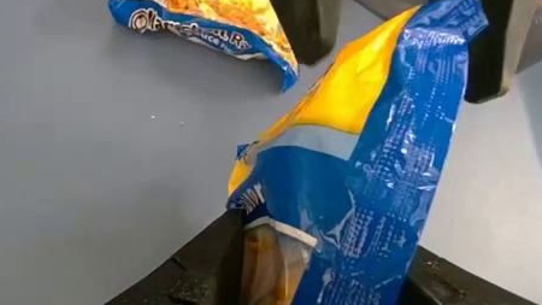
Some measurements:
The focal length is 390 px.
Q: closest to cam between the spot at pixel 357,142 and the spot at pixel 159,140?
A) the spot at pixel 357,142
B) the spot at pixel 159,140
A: A
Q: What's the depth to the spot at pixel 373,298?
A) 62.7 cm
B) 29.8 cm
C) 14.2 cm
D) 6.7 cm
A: D
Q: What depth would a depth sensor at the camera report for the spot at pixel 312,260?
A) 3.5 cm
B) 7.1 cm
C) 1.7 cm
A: B
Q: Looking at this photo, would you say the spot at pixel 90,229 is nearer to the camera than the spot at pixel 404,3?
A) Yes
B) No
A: A
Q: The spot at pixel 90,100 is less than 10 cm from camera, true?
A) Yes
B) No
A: B
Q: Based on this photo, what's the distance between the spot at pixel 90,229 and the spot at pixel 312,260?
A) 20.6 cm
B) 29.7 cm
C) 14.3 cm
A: C
